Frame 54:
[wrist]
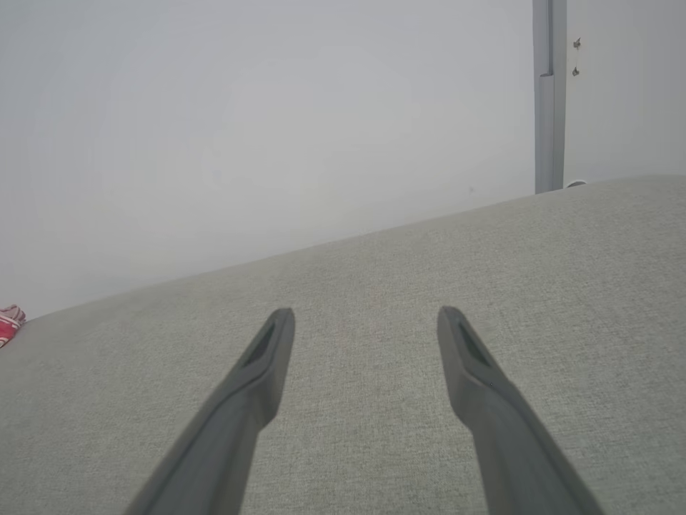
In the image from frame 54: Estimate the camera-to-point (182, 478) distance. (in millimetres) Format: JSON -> {"result_mm": 60}
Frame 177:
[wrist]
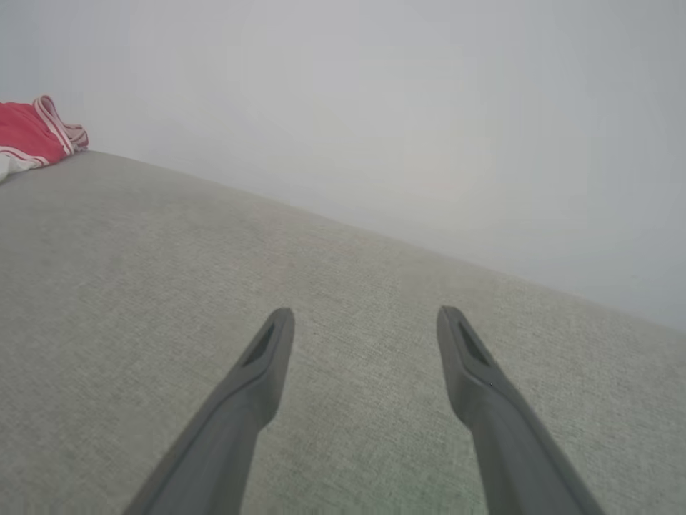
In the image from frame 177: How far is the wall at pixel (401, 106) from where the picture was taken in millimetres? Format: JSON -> {"result_mm": 382}
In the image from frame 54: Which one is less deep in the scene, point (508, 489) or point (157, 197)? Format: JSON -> {"result": "point (508, 489)"}
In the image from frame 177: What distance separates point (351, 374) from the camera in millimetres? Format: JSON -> {"result_mm": 192}
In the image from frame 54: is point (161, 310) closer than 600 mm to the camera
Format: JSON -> {"result": true}
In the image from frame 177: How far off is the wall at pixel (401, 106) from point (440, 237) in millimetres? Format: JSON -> {"result_mm": 166}
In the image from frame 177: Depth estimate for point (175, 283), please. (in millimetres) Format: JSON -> {"result_mm": 245}
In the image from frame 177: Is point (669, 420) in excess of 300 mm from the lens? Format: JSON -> {"result": false}
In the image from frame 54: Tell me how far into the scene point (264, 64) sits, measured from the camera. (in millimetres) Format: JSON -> {"result_mm": 484}
